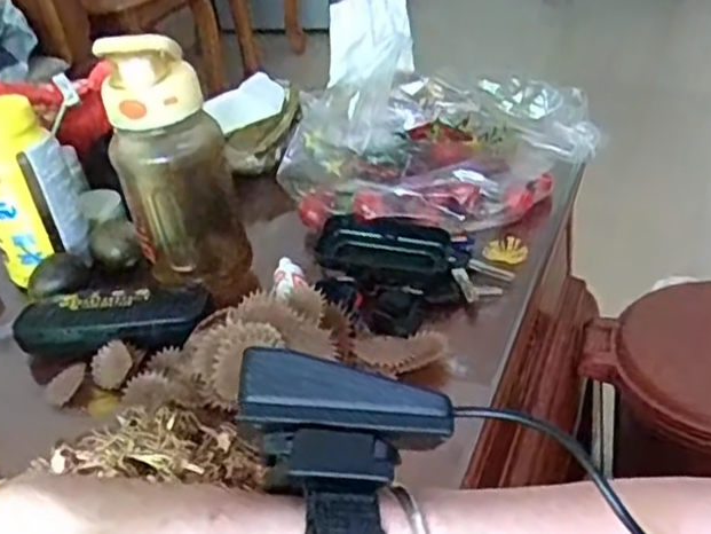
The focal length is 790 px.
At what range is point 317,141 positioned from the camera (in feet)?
2.299

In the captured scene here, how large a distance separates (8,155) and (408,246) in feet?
1.112

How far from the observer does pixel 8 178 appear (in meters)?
0.661

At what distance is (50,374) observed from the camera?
2.092 ft

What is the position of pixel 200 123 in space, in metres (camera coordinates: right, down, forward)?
(-0.120, -0.111, 0.612)

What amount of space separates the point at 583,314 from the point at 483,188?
335mm

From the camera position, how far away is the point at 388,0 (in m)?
0.792

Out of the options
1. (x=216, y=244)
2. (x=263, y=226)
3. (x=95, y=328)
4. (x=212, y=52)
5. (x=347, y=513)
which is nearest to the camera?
(x=347, y=513)

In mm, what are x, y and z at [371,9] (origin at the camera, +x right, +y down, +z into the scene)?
(16, -256, 783)

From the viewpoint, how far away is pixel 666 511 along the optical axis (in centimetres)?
27.5

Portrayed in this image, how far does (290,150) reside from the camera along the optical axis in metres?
0.727

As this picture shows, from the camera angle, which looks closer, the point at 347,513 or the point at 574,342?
the point at 347,513

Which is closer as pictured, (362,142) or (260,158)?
(362,142)

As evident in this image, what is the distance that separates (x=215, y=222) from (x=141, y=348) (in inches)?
5.06

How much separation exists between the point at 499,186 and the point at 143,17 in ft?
6.240

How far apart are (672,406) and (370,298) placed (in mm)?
352

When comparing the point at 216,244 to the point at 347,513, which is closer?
the point at 347,513

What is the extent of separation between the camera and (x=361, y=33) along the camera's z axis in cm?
78.4

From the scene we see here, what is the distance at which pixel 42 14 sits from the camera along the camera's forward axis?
1.683 meters

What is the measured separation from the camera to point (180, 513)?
22.9 cm

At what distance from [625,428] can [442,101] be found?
0.392 m

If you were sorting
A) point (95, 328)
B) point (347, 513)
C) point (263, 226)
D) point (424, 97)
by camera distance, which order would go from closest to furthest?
point (347, 513) → point (95, 328) → point (424, 97) → point (263, 226)

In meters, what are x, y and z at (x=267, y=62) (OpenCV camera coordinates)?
(-0.318, -0.738, 2.847)
